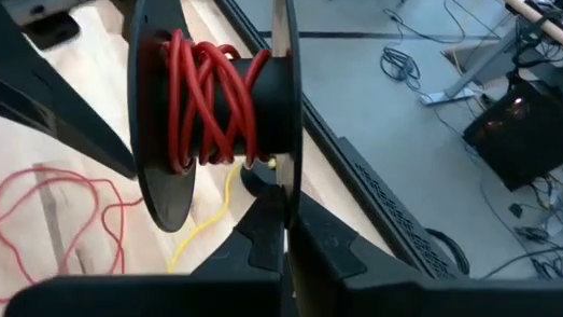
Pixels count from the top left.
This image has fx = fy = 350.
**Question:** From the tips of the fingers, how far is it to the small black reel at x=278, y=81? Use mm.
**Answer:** Close to 37 mm.

